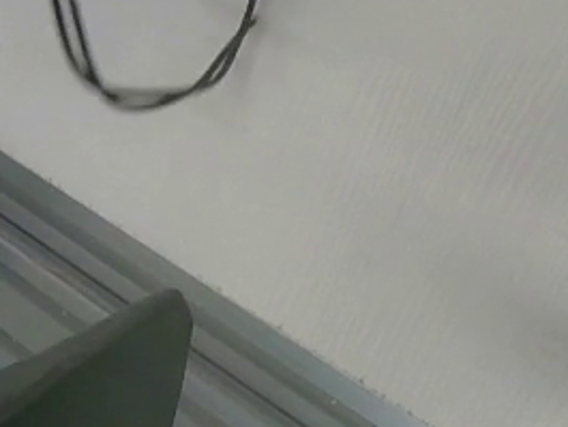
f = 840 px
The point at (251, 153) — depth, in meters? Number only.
0.388

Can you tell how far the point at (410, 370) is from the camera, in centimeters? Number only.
34.2

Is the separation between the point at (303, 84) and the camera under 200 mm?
no

